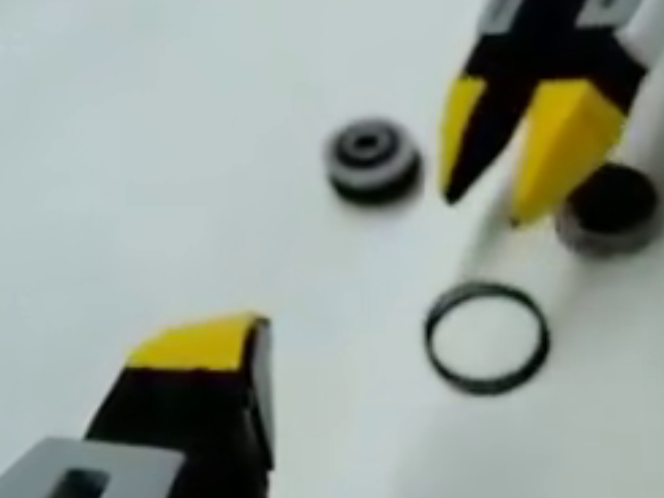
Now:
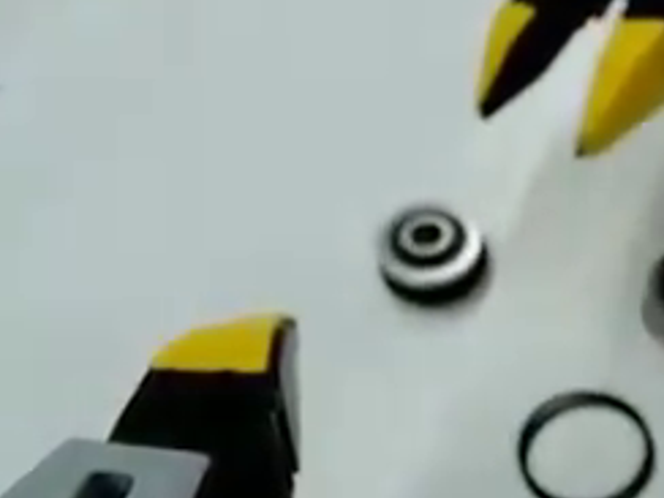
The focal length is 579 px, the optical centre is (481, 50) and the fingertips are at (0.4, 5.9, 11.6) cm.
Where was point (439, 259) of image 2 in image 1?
[376, 162]
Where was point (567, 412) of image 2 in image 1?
[472, 300]
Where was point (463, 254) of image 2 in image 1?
[397, 158]
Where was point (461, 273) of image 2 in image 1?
[395, 175]
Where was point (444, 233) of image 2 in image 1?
[381, 142]
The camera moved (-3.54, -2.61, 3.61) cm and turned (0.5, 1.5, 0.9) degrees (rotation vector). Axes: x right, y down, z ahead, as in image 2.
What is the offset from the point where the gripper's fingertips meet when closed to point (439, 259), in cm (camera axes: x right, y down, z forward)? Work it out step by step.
In image 1: (376, 162)
Lens distortion: too large to triangulate
Estimated depth ≈ 20.6 cm
Right of the camera ≈ -1.6 cm
Down from the camera ≈ 7.8 cm
Offset = (right, down, depth) − fingertips = (-1.6, 7.8, 20.6) − (0.4, 5.9, 11.6) = (-2.0, 1.9, 9.0) cm
Between the fingers? no
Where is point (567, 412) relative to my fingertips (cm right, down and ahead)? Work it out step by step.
In image 1: (472, 300)
Lens distortion: too large to triangulate
Estimated depth ≈ 16.7 cm
Right of the camera ≈ 2.9 cm
Down from the camera ≈ 12.3 cm
Offset = (right, down, depth) − fingertips = (2.9, 12.3, 16.7) − (0.4, 5.9, 11.6) = (2.5, 6.4, 5.1) cm
Between the fingers? no
